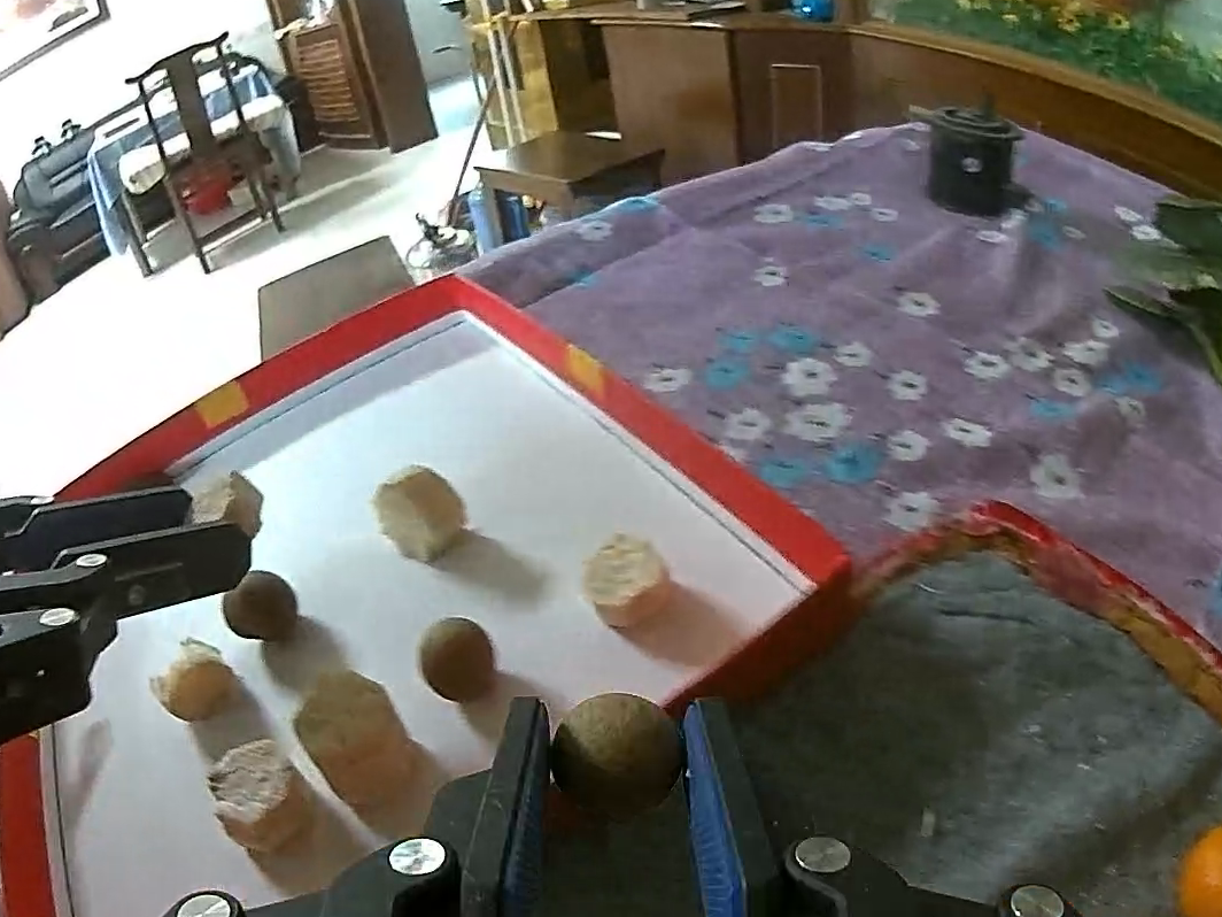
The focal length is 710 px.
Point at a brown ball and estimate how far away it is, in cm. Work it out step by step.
Position in the image: (617, 752)
Opposite edges: (562, 719), (670, 789)
Size in the image = sqrt((670 - 562)**2 + (789 - 719)**2) = 129 px
Actual size ~ 2.1 cm
Depth = focal length * actual size / size in the image = 710 * 2.1 / 129 = 11.6 cm
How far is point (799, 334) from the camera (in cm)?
30.4
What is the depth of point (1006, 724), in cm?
16.7
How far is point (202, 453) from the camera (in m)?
0.30
